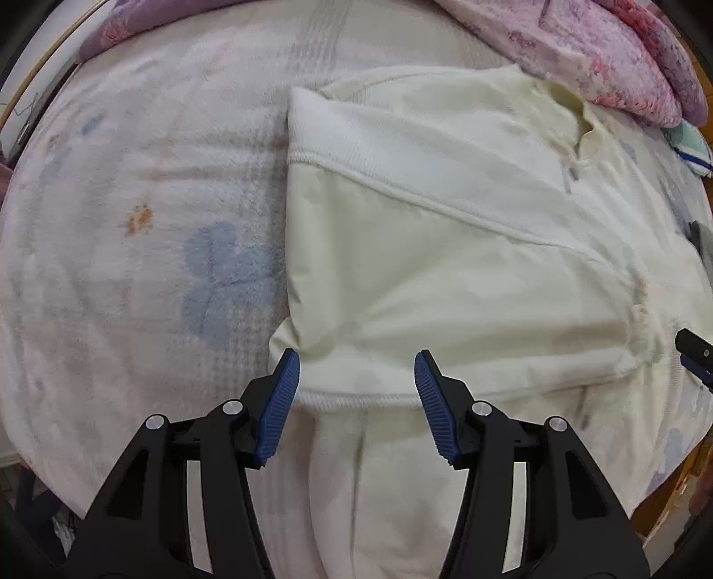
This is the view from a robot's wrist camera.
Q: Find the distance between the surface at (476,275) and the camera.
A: The distance between the lens and the surface at (476,275) is 16.7 cm.
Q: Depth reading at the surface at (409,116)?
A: The distance between the camera and the surface at (409,116) comes out to 18.7 cm.
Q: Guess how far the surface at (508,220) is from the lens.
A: Measured from the camera, the surface at (508,220) is 17.9 cm away.
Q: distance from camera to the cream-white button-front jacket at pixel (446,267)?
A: The cream-white button-front jacket at pixel (446,267) appears at a camera distance of 16.4 cm.
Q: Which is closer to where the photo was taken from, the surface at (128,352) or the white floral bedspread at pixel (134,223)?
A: For the surface at (128,352) versus the white floral bedspread at pixel (134,223), closer to the camera is the surface at (128,352).
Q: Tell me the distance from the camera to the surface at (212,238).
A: The estimated depth of the surface at (212,238) from the camera is 15.8 cm.
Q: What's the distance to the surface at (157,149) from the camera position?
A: Looking through the camera, the surface at (157,149) is about 17.6 cm away.
